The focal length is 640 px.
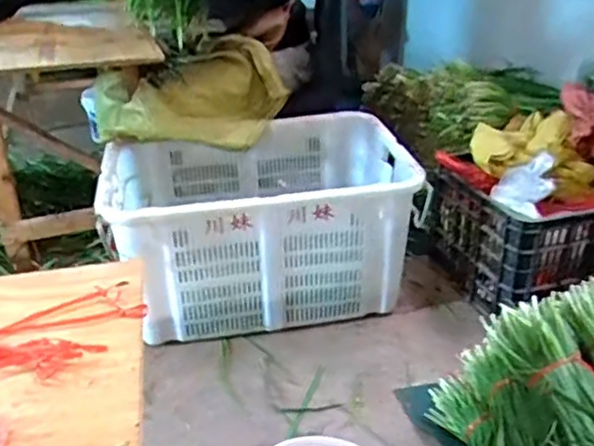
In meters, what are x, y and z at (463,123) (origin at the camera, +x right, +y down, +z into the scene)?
(0.448, -0.267, 1.716)

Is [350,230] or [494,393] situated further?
[350,230]

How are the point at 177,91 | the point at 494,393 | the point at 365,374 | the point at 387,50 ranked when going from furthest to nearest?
the point at 387,50 > the point at 177,91 > the point at 365,374 > the point at 494,393

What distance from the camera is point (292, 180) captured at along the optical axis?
69.24 inches

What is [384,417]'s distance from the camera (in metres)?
1.280

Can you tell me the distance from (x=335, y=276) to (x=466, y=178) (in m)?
0.421

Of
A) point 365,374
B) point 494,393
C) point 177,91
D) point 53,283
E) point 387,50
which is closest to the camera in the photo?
point 53,283

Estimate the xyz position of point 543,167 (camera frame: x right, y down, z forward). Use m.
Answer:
(0.567, -0.126, 1.461)

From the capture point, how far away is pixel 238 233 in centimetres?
132.8

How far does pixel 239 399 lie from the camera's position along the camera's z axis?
4.321 feet

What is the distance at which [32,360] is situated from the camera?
0.606 meters

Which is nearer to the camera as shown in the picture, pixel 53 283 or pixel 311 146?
pixel 53 283

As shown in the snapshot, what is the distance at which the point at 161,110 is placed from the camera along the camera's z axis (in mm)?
1544

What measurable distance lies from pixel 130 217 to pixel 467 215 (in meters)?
0.800

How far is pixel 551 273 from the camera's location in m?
1.502

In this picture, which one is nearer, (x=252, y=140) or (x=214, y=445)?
(x=214, y=445)

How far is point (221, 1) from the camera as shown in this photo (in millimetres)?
1506

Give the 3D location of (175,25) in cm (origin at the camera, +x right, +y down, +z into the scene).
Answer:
(-28.5, -46.4, 149.6)

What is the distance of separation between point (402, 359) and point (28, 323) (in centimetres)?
94.6

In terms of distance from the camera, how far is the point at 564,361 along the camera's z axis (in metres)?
1.035

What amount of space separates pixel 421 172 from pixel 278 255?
356mm

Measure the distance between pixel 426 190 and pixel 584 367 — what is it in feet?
1.607

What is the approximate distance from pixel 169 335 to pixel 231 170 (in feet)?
1.665
